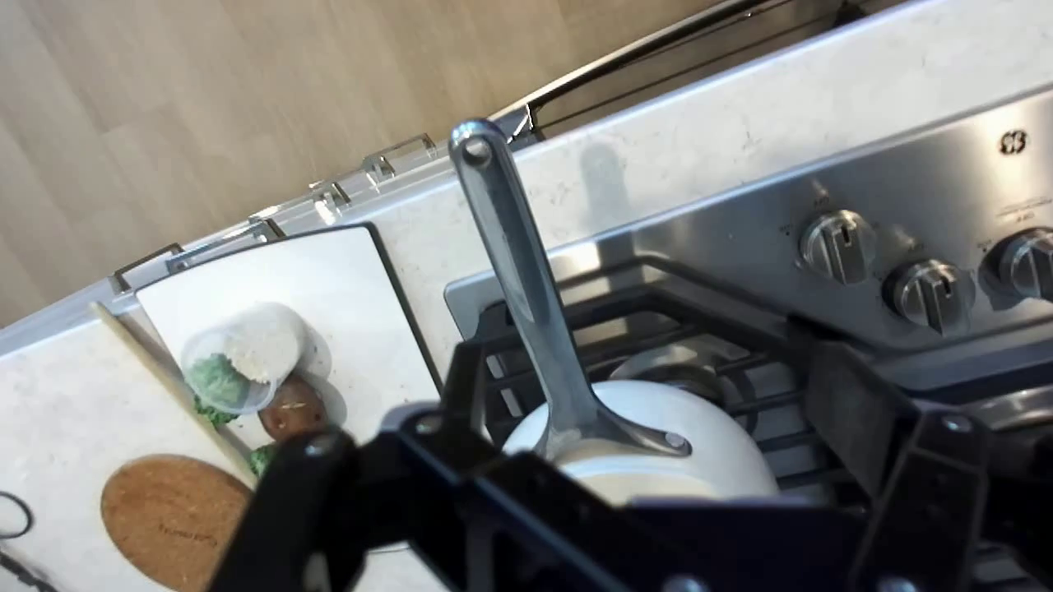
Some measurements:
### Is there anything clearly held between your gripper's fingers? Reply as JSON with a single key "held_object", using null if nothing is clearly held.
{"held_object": null}

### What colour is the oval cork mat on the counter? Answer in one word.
Brown

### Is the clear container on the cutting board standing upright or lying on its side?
The clear container is lying on its side.

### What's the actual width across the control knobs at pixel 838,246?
4.7 cm

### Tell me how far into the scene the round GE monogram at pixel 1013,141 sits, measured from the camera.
35.9 cm

